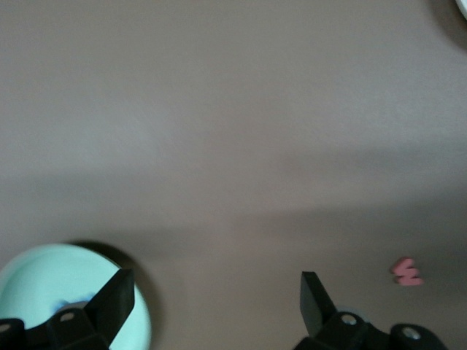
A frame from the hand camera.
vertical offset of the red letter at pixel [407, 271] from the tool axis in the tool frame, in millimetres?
Go 67 millimetres down.
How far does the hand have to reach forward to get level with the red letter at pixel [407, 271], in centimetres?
Around 17.2 centimetres forward.
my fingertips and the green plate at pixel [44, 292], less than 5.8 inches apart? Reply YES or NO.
NO
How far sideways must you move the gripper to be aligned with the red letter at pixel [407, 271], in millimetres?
Roughly 219 millimetres to the right.
